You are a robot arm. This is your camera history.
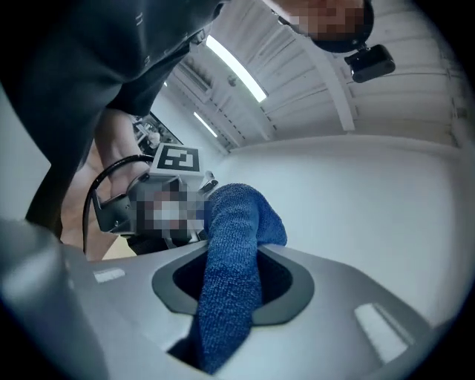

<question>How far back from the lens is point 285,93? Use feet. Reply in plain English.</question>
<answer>Roughly 4.8 ft.</answer>
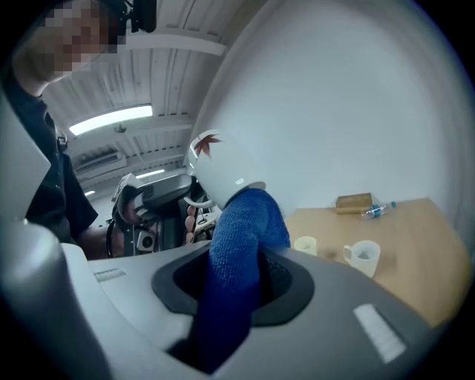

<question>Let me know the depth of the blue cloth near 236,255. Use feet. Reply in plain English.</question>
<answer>I'd say 0.2 ft.</answer>
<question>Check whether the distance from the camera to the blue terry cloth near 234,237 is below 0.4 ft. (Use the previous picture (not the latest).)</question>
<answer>yes</answer>
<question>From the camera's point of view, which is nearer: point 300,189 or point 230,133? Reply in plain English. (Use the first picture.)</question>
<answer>Point 300,189 is nearer.</answer>
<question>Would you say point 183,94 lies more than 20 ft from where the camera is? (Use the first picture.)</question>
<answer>no</answer>
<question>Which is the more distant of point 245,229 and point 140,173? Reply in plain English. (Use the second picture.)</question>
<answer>That's point 140,173.</answer>
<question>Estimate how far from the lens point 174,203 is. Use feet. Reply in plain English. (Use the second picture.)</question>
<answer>Close to 0.4 ft.</answer>
